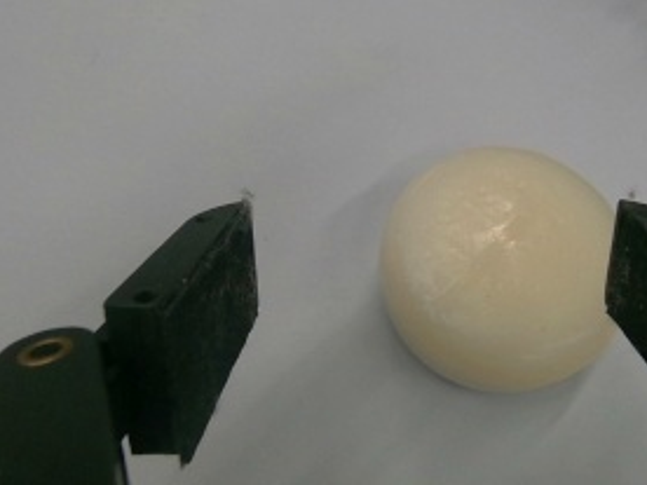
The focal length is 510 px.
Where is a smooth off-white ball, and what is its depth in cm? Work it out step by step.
Position in the image: (495, 251)
Edges: (498, 148), (498, 390)
Apparent span = 390 - 148 = 242 px
Real span ~ 6.4 cm
Distance = focal length * real span / apparent span = 510 * 6.4 / 242 = 13.5 cm
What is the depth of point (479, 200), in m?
0.134
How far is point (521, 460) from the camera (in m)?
0.135
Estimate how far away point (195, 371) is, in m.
0.073
